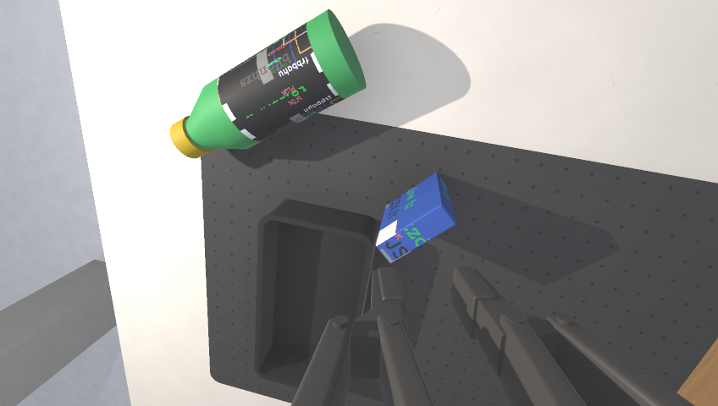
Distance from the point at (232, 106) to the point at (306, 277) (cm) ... 16.6 cm
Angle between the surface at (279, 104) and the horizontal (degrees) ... 28 degrees
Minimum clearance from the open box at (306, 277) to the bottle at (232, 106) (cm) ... 5.2 cm
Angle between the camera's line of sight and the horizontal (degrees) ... 67 degrees
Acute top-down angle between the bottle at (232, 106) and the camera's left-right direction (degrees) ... 26 degrees
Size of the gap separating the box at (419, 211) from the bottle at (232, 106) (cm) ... 8.1 cm
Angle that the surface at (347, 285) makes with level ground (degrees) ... 0 degrees
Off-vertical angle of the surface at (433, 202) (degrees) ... 0 degrees
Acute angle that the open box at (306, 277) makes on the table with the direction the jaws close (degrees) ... 82 degrees
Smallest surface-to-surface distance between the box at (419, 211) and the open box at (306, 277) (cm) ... 1.6 cm
